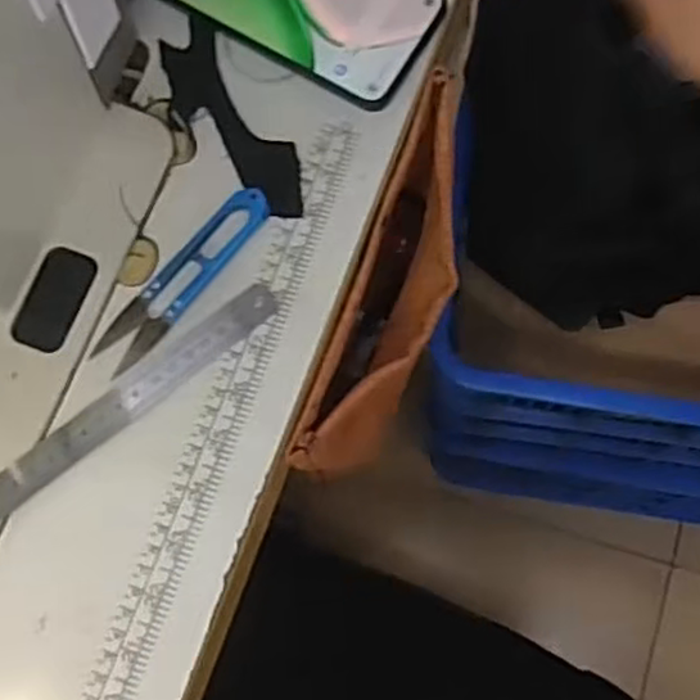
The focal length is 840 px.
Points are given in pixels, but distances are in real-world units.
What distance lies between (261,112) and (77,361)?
163 millimetres

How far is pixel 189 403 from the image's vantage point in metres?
0.42

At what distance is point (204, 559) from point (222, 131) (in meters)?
0.22

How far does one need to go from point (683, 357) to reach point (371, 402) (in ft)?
0.94

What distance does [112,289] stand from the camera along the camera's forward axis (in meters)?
0.43

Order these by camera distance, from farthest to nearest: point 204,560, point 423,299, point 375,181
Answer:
point 423,299, point 375,181, point 204,560

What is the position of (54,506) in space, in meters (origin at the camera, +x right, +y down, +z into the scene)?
(-0.141, 0.074, 0.409)

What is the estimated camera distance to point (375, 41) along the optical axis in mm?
445

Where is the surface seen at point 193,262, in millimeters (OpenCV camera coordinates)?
(-80, -45, 430)

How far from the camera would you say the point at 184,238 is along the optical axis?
440 millimetres

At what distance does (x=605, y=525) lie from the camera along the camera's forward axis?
1.13 meters

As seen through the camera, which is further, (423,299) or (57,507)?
(423,299)

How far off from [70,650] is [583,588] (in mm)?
880

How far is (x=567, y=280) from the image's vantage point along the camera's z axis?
0.56 metres

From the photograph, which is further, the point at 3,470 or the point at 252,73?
the point at 252,73

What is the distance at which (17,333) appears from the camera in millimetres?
427

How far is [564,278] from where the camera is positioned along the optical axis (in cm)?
56.2

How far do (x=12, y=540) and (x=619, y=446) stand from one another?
1.845ft

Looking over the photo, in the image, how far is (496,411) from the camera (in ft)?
2.30

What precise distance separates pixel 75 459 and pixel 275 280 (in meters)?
0.13

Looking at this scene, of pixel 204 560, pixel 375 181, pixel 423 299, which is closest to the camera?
pixel 204 560

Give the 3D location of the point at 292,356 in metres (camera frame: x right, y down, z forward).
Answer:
(-0.029, 0.003, 0.419)

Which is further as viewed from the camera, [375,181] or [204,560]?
[375,181]
